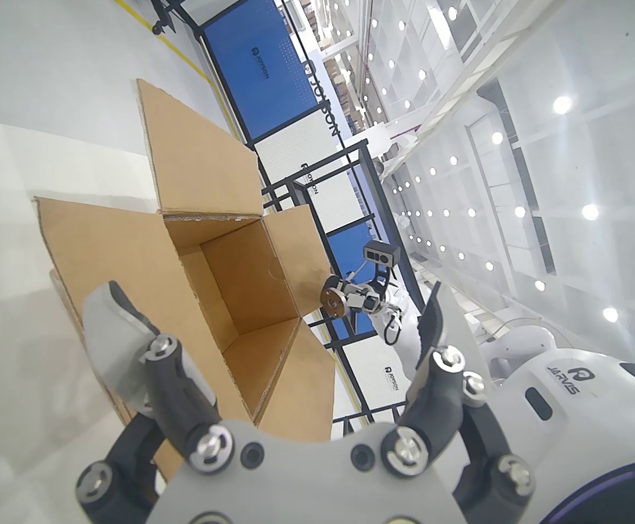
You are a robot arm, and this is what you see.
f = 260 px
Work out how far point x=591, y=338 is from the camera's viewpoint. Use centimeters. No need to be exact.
410 cm
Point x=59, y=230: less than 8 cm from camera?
Nope
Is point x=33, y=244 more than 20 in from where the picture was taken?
Nope
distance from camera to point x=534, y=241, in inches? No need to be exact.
184 in
